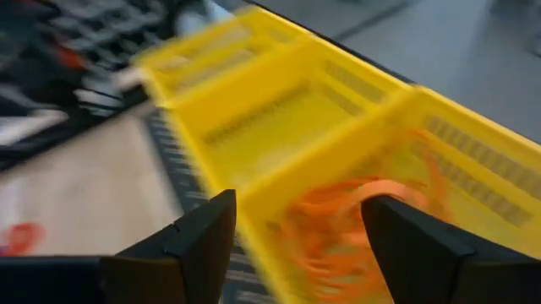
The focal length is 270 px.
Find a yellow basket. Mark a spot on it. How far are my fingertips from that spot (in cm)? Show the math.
Where the fingertips would meet: pixel (297, 199), depth ≈ 10.9 cm
Yellow basket: pixel (194, 58), depth ≈ 30.7 cm
Forward = object depth - fingertip depth = 30.7 - 10.9 = 19.8 cm
Right of the fingertips ≈ -9.7 cm
Down from the fingertips ≈ -12.6 cm
Distance = √(forward² + right² + down²) = √(19.8² + (-9.7)² + (-12.6)²) = 25.4 cm
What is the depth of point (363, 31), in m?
2.12
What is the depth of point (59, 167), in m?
0.53
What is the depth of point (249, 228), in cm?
14.3
